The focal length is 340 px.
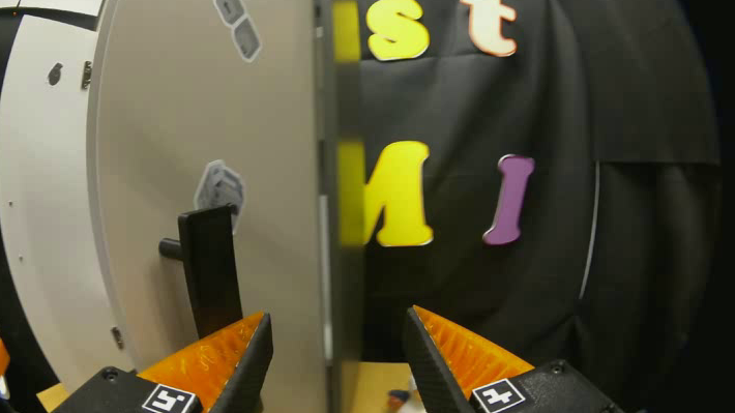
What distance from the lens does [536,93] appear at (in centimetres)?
79.8

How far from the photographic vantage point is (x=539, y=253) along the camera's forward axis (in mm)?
901

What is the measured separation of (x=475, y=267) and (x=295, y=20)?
85.5 cm

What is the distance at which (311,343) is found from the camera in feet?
1.099

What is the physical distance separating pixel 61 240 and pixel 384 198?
74.9 cm

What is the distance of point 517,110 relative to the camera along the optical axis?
80.9cm

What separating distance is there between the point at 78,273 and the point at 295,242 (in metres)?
0.497

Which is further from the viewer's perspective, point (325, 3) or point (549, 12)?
point (549, 12)

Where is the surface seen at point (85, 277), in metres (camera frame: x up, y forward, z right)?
(-0.168, 0.429, -0.527)

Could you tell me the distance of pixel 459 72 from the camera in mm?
788

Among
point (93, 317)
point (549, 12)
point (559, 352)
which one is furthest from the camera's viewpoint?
point (559, 352)

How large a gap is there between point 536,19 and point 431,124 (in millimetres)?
564

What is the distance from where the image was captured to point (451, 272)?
904 mm

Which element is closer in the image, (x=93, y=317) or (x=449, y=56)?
(x=93, y=317)

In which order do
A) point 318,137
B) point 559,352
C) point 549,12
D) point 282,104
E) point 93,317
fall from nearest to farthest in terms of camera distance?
point 282,104, point 318,137, point 93,317, point 549,12, point 559,352

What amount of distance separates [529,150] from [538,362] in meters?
0.889

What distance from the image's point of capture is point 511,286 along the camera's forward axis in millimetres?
924

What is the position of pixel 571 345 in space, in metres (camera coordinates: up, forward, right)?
(-0.594, 0.933, 0.791)

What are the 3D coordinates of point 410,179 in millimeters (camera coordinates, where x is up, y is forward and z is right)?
(78, 834, 112)

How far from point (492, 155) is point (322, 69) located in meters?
0.650

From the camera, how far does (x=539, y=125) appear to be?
0.820 metres

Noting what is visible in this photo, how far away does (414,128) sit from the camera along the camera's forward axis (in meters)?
0.816

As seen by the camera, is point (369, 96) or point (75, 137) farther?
point (369, 96)
